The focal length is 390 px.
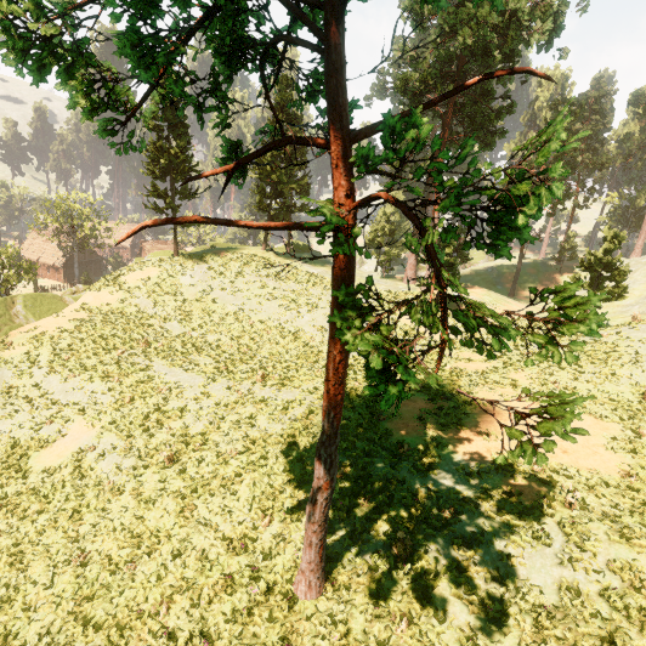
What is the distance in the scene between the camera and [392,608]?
33.8 feet

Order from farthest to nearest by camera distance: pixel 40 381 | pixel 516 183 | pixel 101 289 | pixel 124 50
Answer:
pixel 101 289 > pixel 40 381 > pixel 124 50 > pixel 516 183

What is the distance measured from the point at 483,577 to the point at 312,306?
24493 millimetres

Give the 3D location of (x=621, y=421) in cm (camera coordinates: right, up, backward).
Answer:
(1298, -434, -1731)

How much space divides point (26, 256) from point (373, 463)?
82466 millimetres

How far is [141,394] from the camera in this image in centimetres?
2087

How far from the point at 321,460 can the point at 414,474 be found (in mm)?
6484

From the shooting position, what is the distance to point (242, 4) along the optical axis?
5.53 meters

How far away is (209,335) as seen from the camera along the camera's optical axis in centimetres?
2957

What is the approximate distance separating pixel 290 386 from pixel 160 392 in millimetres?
7142

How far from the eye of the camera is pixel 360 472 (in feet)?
48.0

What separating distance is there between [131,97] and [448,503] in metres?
14.1

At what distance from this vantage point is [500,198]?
17.4 ft

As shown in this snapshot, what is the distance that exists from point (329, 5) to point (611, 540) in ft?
46.0

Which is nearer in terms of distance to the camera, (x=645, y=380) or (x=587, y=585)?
(x=587, y=585)

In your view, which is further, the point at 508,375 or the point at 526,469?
the point at 508,375

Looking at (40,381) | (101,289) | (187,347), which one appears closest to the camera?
(40,381)

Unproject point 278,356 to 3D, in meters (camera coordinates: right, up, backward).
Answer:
(-3.11, -2.32, -26.68)

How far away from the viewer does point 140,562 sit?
12.4m

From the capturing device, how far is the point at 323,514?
32.6ft

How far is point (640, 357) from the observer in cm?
2089

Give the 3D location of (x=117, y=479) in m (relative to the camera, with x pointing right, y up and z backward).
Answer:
(-8.60, -6.51, -16.00)

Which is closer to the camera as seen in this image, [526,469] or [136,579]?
[136,579]
